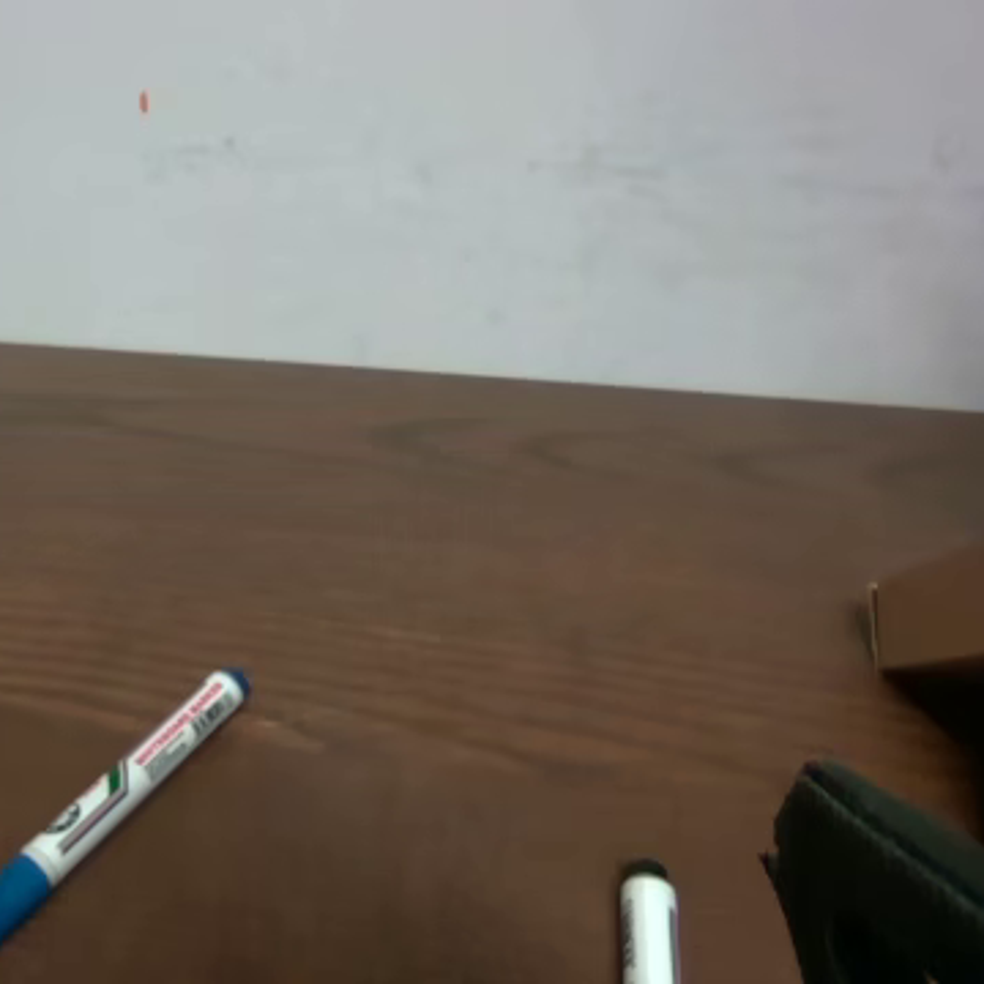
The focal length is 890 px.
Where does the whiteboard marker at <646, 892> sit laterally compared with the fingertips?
Approximately 8.4cm to the right.
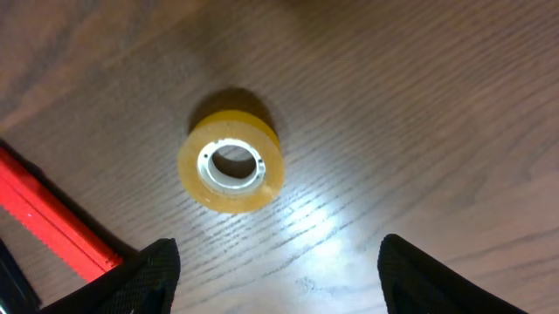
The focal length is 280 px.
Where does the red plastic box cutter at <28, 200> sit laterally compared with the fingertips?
Approximately 14.2cm to the left.
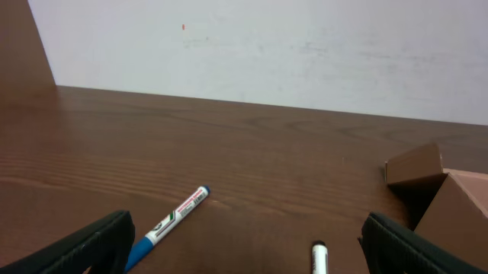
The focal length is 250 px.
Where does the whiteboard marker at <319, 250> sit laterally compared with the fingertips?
Approximately 7.7cm to the right.
